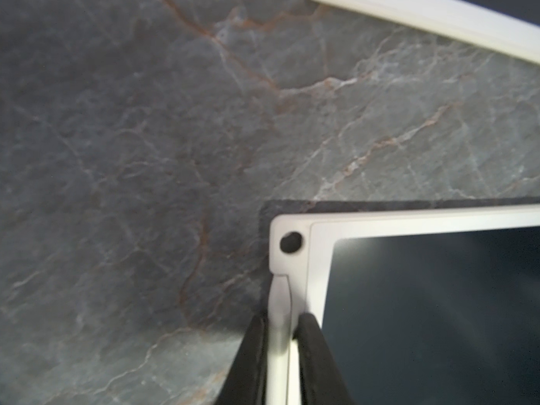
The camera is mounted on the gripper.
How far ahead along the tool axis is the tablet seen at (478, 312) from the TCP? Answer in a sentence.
The axial distance from the jaws to the tablet seen at (478, 312) is 0.011 metres.
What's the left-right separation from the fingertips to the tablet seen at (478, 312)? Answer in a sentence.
Measured left/right from the fingertips, the tablet seen at (478, 312) sits 0.085 metres right.
